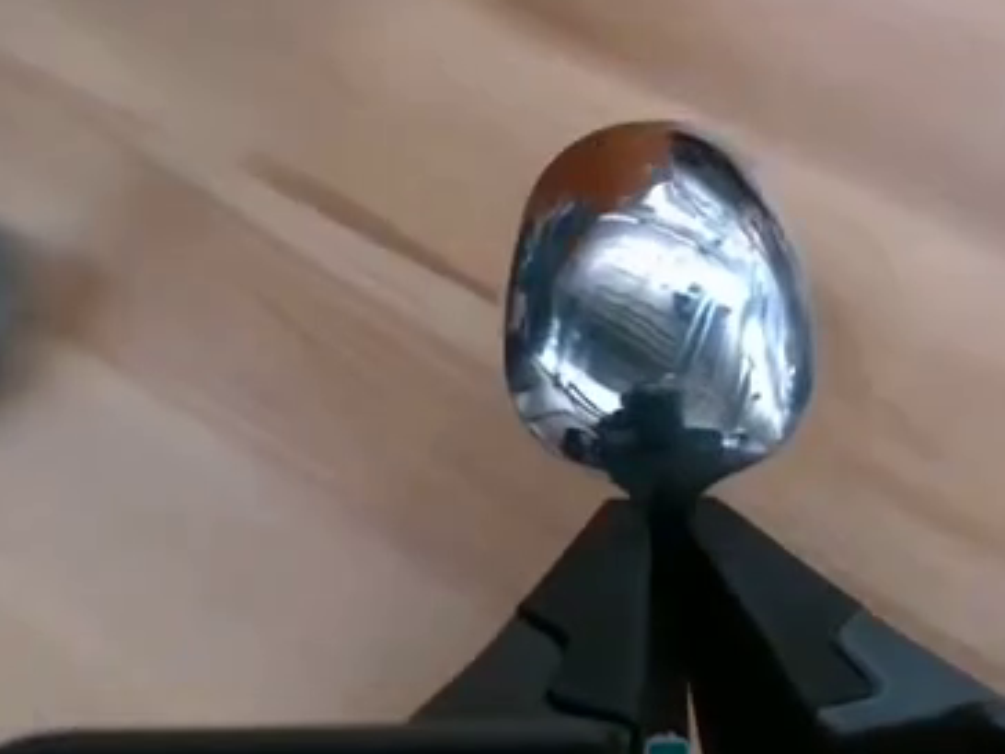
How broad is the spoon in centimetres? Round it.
Roughly 4 centimeters.
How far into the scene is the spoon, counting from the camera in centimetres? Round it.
It's roughly 11 centimeters from the lens.
